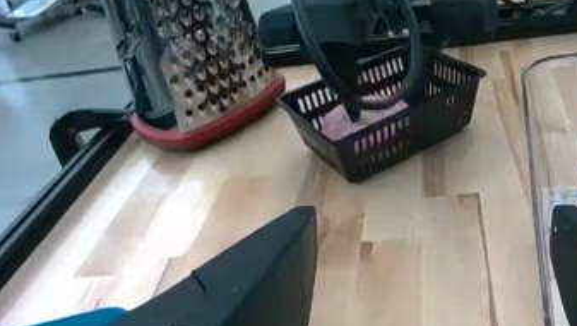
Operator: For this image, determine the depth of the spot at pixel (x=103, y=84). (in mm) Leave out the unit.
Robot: 3222
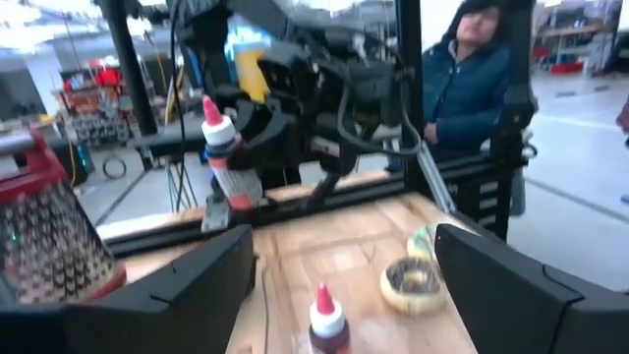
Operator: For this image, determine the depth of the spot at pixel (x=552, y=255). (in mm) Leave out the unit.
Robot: 1621
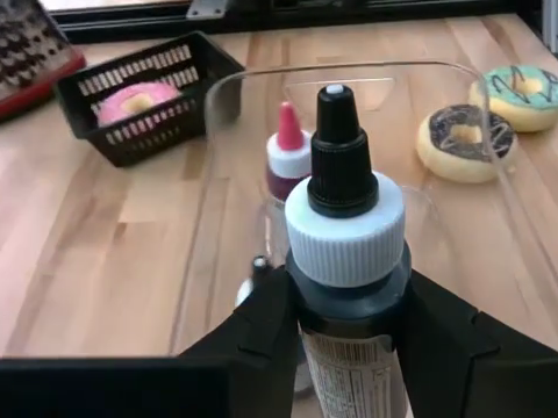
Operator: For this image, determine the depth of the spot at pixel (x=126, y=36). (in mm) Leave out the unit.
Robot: 530
